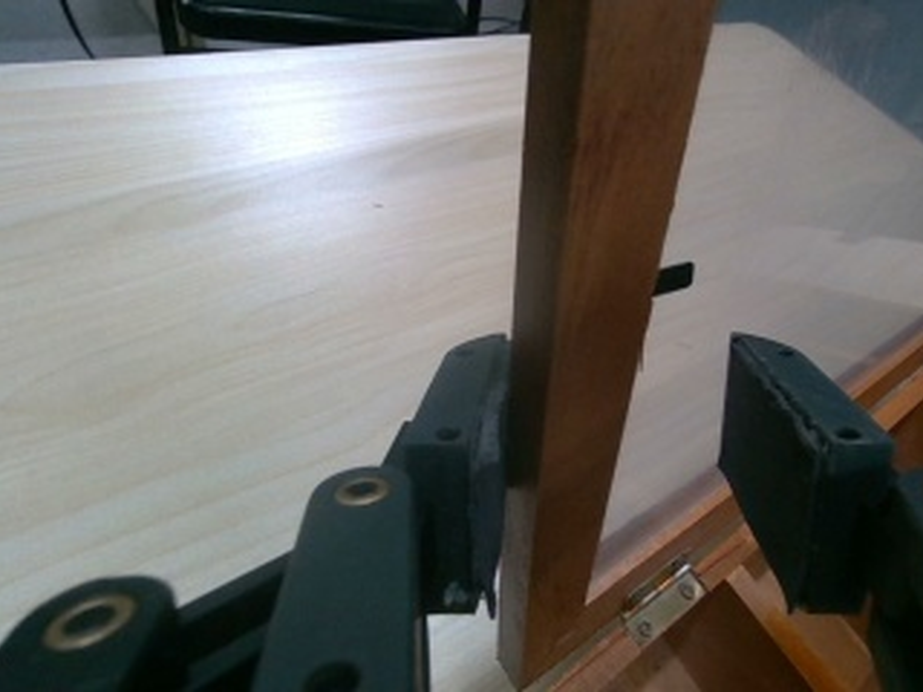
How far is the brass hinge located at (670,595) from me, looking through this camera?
165 millimeters

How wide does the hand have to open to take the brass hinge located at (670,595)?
12 millimeters

